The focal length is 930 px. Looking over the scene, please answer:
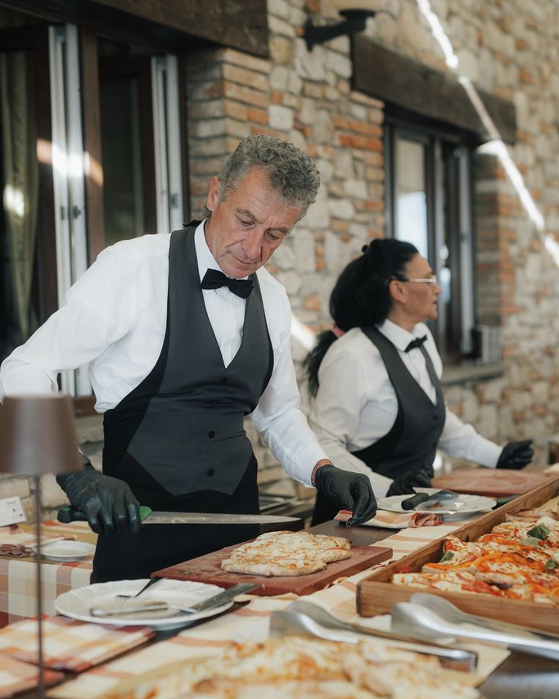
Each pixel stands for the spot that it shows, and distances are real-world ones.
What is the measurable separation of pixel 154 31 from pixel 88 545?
232 centimetres

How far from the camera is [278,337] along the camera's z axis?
2506mm

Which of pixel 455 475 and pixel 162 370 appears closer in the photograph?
pixel 162 370

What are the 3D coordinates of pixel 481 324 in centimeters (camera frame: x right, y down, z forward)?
(155, -19, 717)

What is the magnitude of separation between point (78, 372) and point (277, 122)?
161 cm

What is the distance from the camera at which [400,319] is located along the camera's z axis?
3396 millimetres

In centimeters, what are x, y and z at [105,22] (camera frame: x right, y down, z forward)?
(-70, -132, 377)

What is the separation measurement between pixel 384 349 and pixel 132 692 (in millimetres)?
2232

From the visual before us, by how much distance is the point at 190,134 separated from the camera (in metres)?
4.24

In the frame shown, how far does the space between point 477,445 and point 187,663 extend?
2.46m

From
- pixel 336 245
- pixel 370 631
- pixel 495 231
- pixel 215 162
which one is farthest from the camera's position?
pixel 495 231

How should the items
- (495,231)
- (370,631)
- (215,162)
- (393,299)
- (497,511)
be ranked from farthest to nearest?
(495,231) > (215,162) > (393,299) > (497,511) > (370,631)

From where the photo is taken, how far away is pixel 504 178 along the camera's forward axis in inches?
282

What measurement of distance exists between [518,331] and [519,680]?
6393mm

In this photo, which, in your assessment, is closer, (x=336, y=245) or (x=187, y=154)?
(x=187, y=154)

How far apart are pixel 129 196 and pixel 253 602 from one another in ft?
11.6

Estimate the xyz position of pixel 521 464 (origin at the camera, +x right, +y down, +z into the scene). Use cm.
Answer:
(87, 41, 336)

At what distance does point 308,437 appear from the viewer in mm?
2525

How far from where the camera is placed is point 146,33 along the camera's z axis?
399cm

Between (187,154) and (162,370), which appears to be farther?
(187,154)

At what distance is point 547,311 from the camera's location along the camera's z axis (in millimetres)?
8013

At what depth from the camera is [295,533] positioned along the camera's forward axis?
201cm

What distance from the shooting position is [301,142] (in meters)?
4.72
